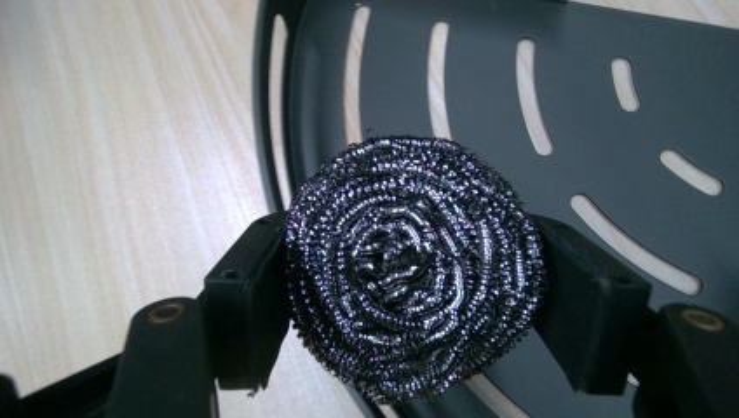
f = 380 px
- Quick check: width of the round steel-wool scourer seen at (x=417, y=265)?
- 5.1 cm wide.
